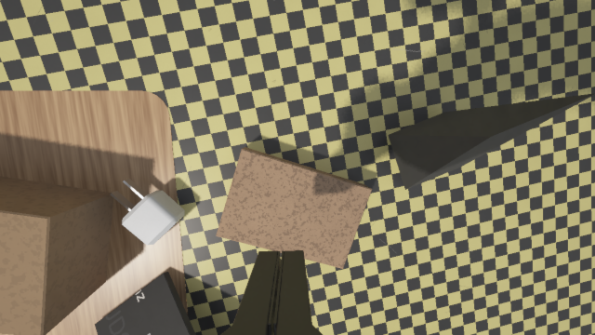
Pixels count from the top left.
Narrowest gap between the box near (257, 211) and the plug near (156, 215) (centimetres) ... 3
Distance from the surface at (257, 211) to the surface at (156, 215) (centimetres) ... 7
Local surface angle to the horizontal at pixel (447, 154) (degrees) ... 90
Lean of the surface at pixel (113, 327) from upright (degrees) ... 62
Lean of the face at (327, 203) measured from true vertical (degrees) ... 90
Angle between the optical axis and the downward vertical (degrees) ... 10
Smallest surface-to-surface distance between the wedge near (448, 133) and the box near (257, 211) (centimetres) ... 3
